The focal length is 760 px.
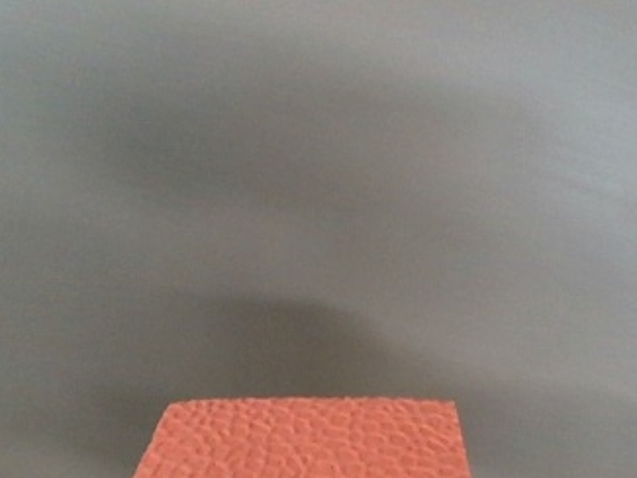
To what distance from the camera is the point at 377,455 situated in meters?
0.135

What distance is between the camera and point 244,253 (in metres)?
0.225

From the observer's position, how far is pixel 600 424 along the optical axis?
21.2 centimetres

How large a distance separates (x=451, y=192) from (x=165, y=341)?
0.318 feet

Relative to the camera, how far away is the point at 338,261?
22.0 centimetres

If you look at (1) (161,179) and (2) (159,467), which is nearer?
(2) (159,467)

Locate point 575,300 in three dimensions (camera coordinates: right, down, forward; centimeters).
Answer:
(7.2, 1.7, 20.9)

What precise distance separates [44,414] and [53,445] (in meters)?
0.011

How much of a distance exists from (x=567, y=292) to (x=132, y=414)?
13.7 centimetres

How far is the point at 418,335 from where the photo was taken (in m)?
0.218

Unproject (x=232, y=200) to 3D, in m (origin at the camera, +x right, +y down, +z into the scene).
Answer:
(-0.025, -0.011, 0.223)

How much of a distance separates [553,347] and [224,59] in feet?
0.407

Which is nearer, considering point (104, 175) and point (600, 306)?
point (600, 306)

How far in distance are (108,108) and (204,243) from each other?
48mm

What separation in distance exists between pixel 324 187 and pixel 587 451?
10.8 cm

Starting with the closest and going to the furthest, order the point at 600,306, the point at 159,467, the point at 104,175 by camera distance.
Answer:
the point at 159,467, the point at 600,306, the point at 104,175

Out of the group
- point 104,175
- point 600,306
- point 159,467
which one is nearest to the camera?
point 159,467

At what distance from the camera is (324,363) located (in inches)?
8.86

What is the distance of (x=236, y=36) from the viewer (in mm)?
217

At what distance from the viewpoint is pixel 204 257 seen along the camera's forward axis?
227 millimetres

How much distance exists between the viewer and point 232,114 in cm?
22.0

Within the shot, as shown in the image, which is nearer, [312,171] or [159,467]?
[159,467]

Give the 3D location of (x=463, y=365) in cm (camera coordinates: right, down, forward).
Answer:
(4.2, 3.7, 21.7)
